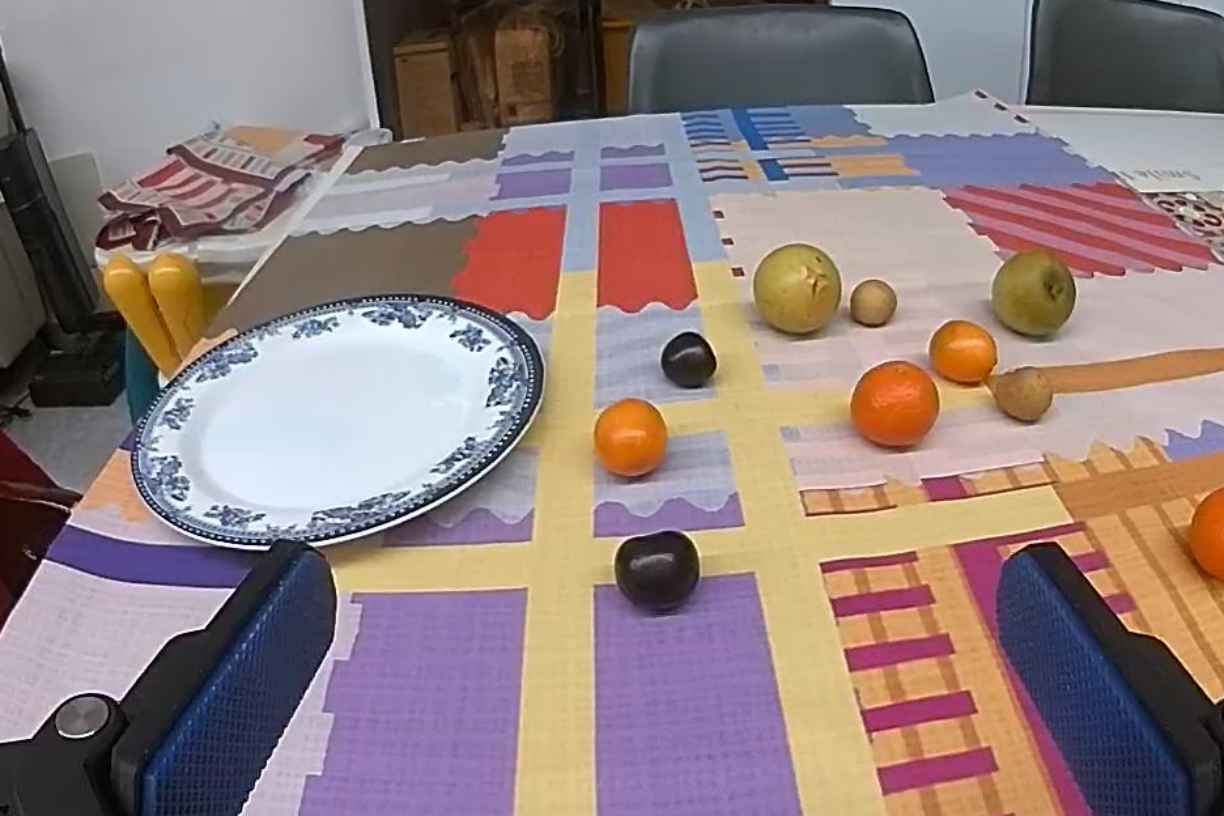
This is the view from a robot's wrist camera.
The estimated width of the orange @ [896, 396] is 3.8 cm.
